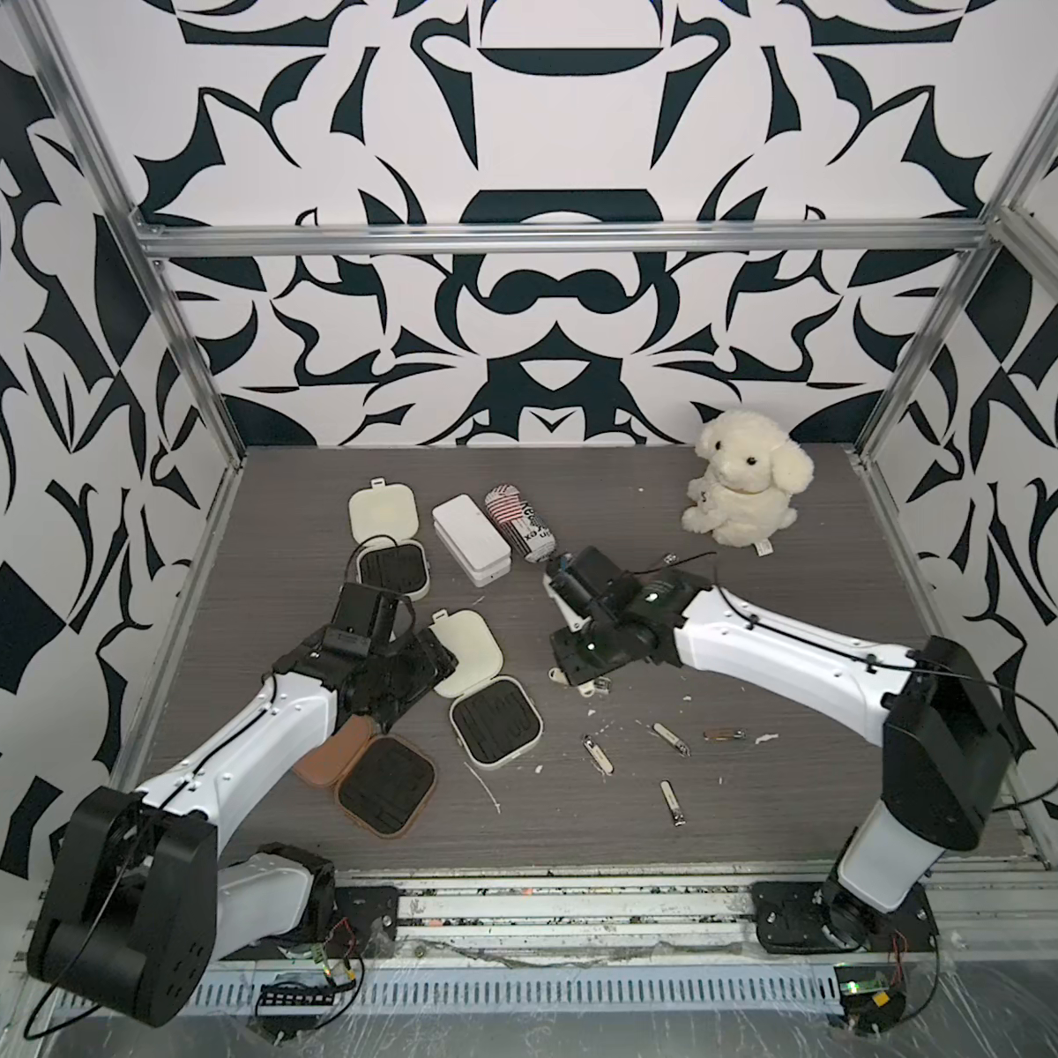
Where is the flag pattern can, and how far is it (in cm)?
(533, 538), 106.2 cm
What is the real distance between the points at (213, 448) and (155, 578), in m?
0.303
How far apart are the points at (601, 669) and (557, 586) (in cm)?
14.0
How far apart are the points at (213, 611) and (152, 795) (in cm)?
65.2
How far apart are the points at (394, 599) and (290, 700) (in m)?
0.176
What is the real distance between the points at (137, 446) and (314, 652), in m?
0.550
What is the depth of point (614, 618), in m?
0.652
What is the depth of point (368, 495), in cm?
111.8
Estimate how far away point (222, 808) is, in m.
0.460
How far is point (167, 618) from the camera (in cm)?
106.6
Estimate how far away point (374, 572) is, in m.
1.054
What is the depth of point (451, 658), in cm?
86.4
